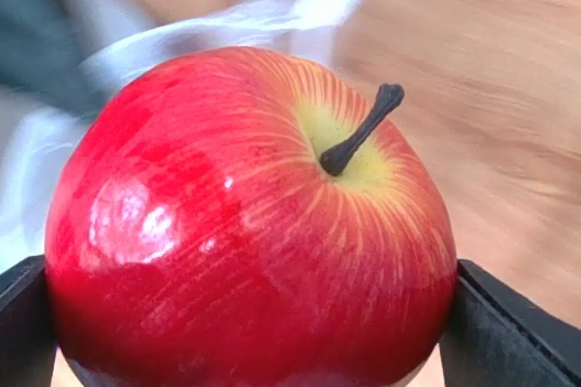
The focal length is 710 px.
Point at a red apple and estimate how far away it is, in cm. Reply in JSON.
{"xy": [250, 261], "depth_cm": 11.4}
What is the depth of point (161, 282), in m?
0.116
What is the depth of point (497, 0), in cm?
43.1
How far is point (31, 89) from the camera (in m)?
0.279
